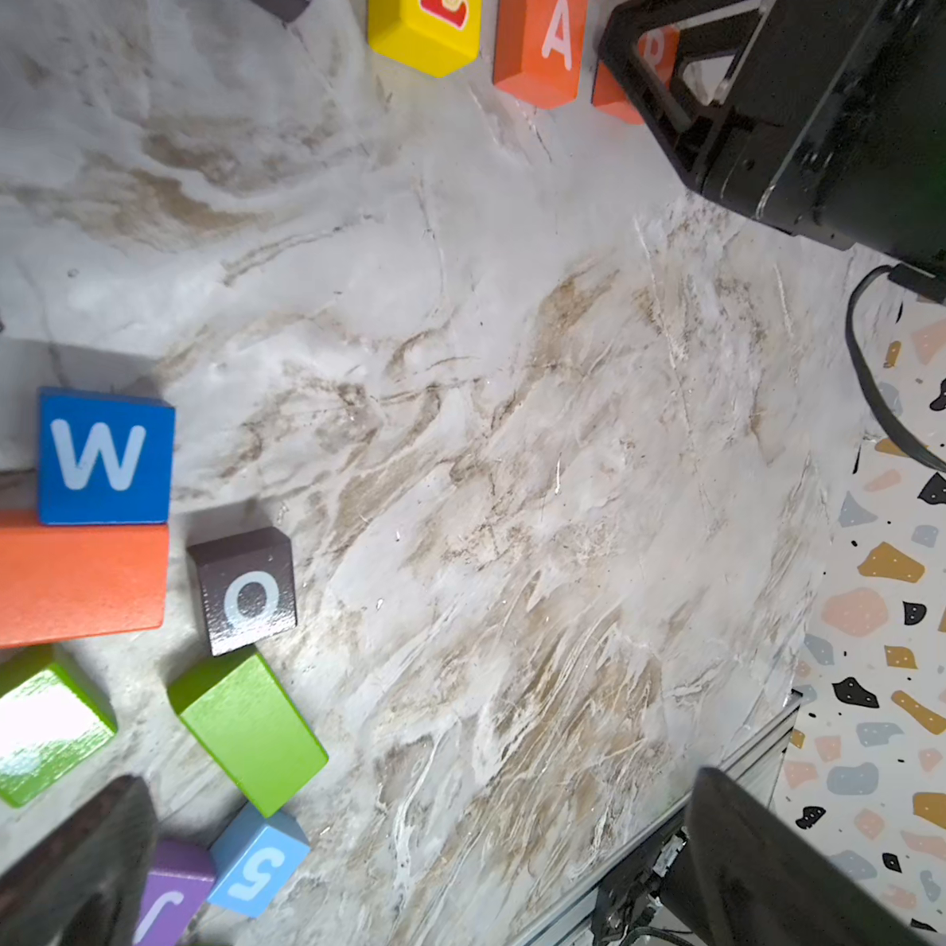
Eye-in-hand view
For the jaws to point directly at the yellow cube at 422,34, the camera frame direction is up.
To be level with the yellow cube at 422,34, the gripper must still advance 13 centimetres.
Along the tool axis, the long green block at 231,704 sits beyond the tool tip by 6 centimetres.
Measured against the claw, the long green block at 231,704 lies left.
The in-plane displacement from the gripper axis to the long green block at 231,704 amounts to 6 centimetres to the left and 5 centimetres down.
